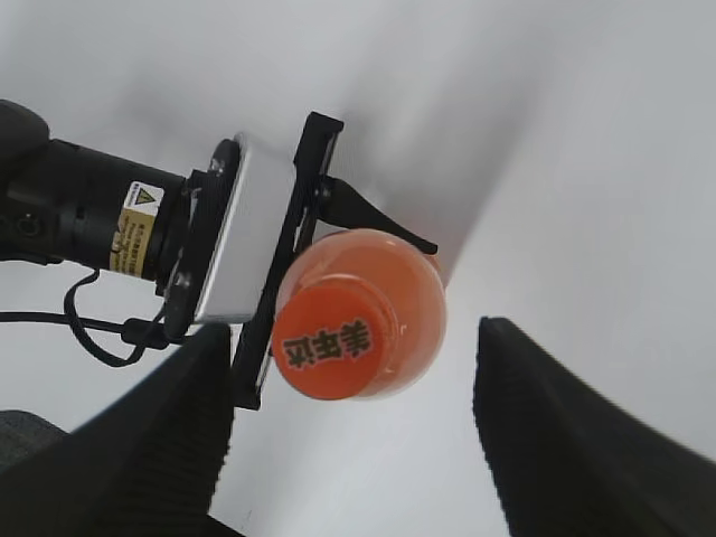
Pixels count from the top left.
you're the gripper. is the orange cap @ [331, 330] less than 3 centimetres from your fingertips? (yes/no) yes
